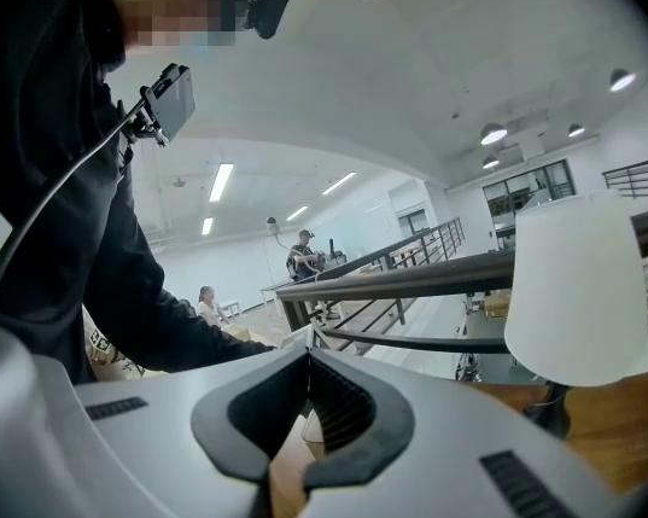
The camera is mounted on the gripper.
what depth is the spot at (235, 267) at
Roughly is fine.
542 cm

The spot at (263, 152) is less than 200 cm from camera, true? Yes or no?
no

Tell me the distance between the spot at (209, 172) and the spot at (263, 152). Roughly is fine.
127 cm

